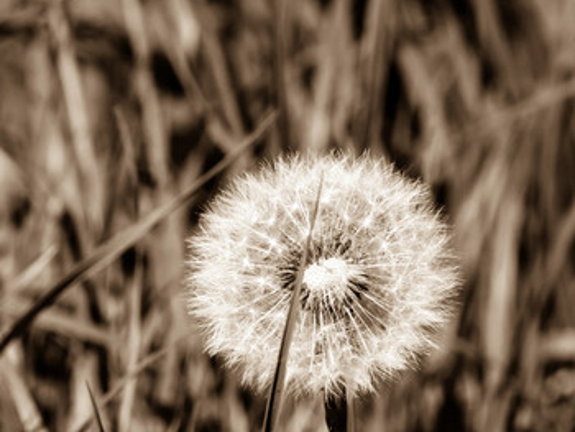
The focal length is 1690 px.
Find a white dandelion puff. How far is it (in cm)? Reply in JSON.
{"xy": [342, 273], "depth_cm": 26.7}
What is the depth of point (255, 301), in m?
0.276
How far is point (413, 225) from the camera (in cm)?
28.3
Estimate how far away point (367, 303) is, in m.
0.276
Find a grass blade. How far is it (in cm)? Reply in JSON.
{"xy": [107, 257], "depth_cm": 28.6}
